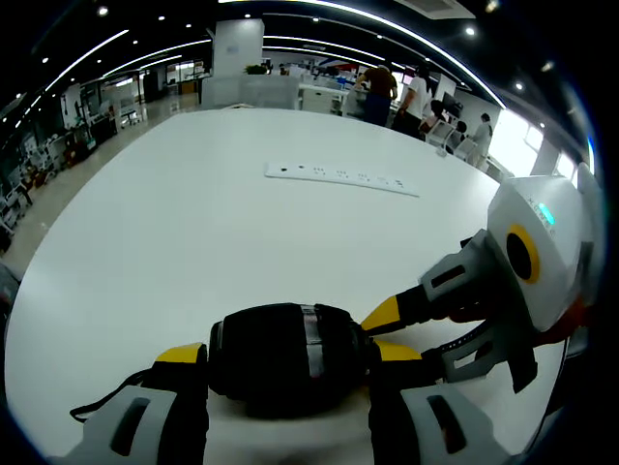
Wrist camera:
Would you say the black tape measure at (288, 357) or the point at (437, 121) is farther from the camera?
The point at (437, 121).
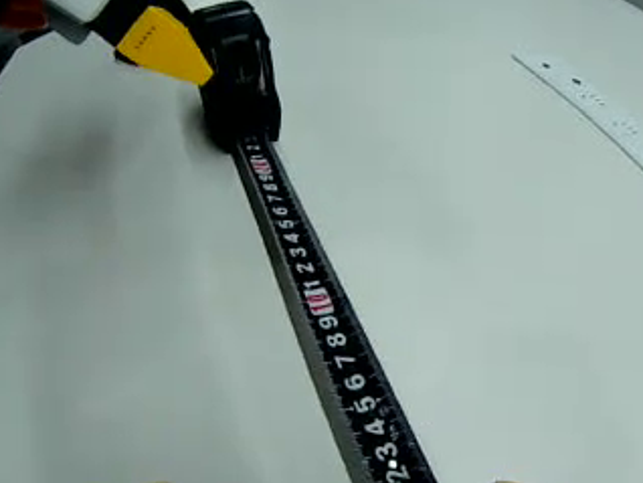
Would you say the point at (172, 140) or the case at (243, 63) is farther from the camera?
The point at (172, 140).
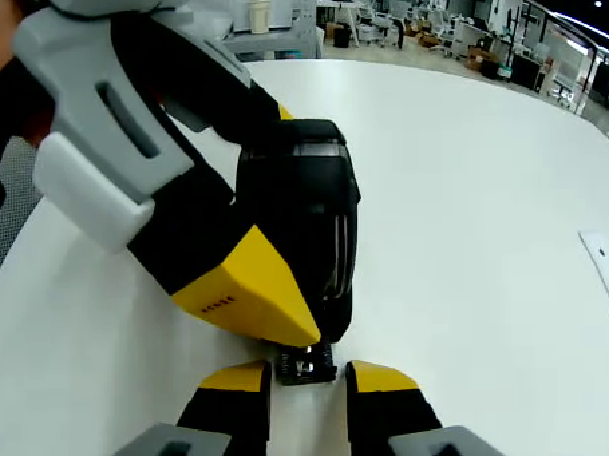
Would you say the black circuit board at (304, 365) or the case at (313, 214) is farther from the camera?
The black circuit board.
